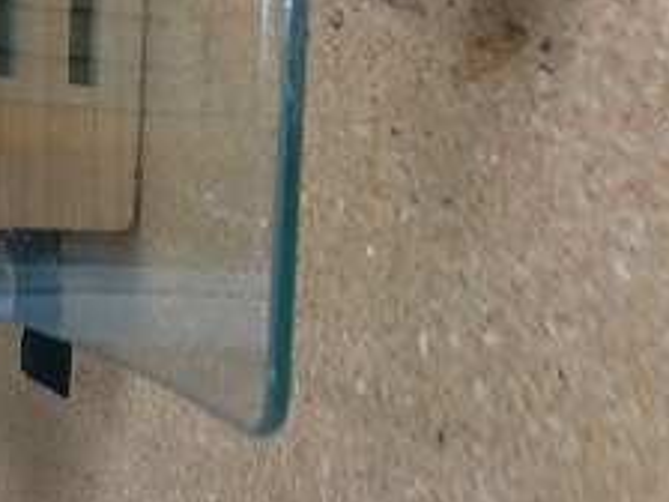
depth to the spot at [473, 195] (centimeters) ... 17.7
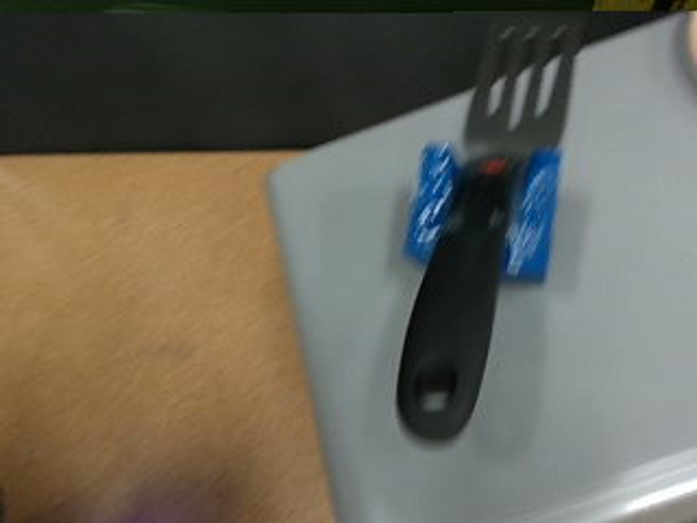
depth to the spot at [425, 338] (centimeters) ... 19.3
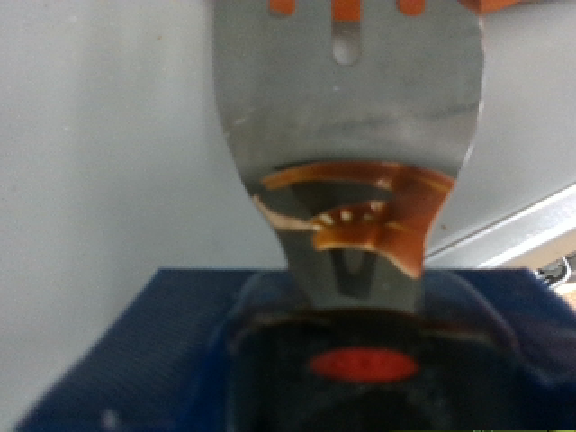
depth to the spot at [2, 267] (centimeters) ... 14.2
